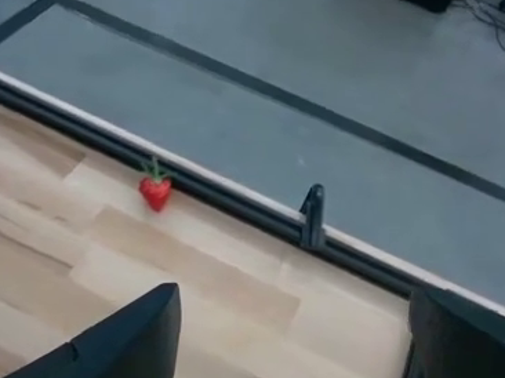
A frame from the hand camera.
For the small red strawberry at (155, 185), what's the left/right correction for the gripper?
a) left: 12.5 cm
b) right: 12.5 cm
a
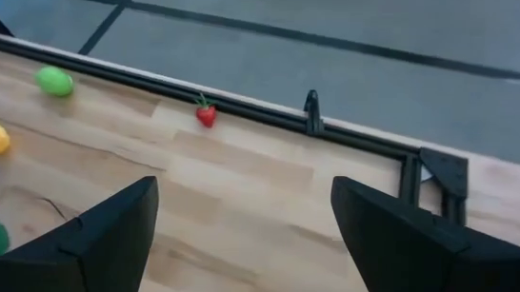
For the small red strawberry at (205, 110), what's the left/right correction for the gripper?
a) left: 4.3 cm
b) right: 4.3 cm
a
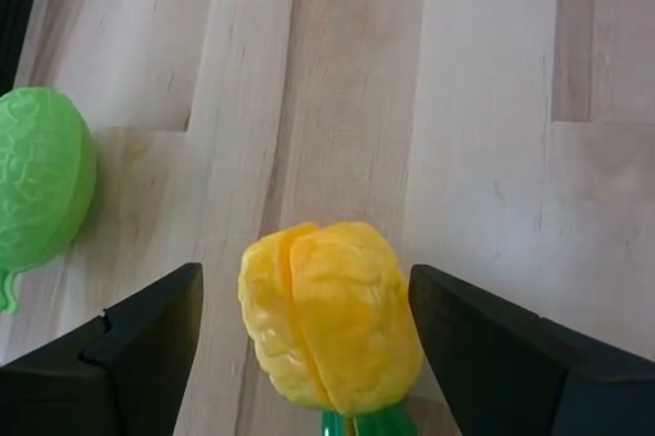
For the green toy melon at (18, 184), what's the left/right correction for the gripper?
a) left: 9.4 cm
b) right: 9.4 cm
a
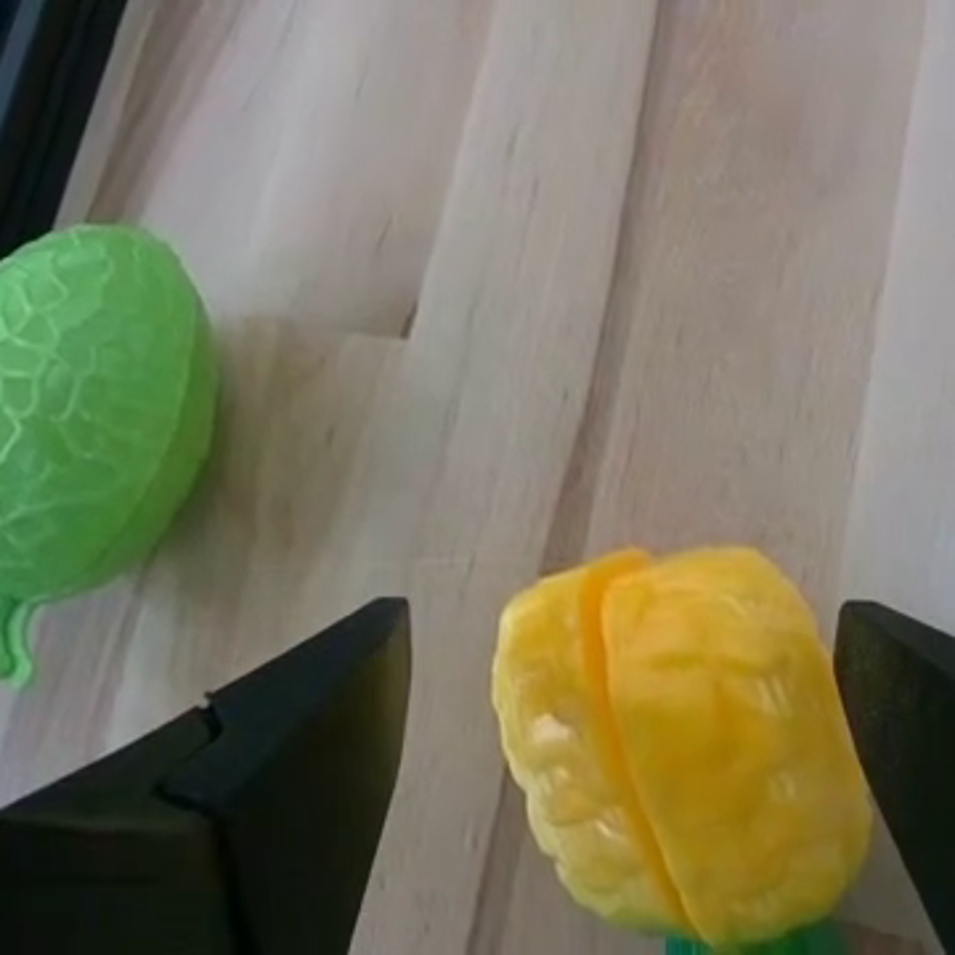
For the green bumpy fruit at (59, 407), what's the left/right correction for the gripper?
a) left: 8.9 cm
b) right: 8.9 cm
a
